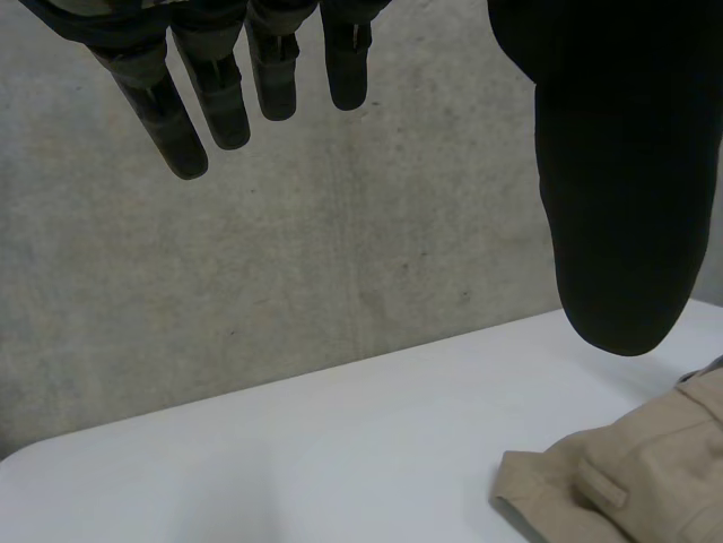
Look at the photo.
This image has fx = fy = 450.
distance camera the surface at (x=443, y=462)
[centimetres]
50.8
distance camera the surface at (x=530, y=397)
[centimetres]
61.4
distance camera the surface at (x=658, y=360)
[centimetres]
68.9
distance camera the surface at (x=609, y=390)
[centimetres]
61.6
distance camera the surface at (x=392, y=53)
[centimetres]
69.0
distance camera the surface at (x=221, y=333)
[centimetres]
71.1
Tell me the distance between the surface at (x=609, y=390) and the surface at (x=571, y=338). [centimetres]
16.9
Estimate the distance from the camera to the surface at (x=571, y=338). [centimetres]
77.5
